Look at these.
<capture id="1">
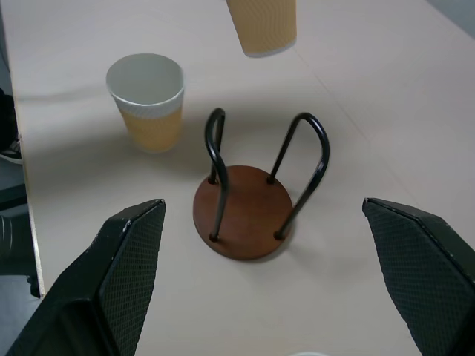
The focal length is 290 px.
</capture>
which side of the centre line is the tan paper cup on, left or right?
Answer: left
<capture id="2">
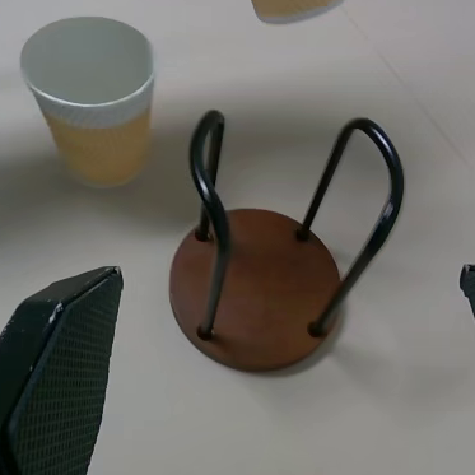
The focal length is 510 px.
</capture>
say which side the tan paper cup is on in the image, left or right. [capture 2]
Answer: left
